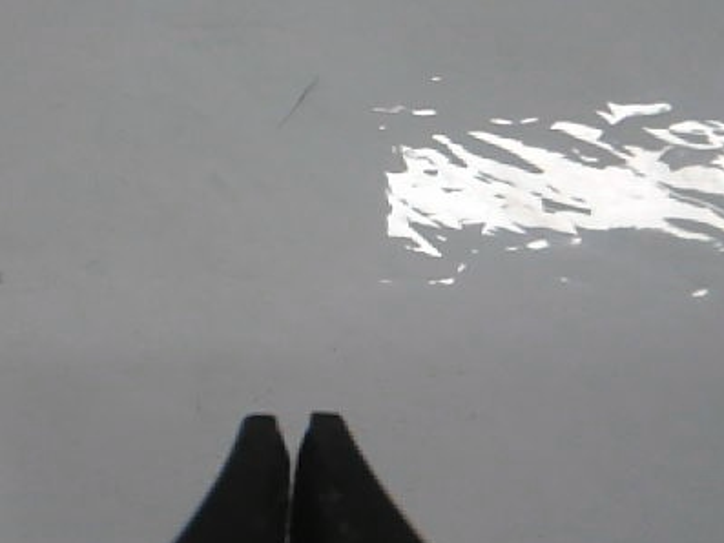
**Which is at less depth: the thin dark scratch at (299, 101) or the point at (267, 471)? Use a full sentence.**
For the thin dark scratch at (299, 101) versus the point at (267, 471), closer to the camera is the point at (267, 471).

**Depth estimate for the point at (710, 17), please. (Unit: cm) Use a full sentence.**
In camera coordinates, the point at (710, 17) has a depth of 24.1 cm.

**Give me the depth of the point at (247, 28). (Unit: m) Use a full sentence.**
Relative to the camera, the point at (247, 28) sits at a depth of 0.241 m.

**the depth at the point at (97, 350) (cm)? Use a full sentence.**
From the viewpoint of this photo, the point at (97, 350) is 21.1 cm away.

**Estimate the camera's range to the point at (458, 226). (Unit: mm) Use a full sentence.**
From where the picture was taken, the point at (458, 226) is about 222 mm away.

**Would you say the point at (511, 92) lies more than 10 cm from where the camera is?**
yes

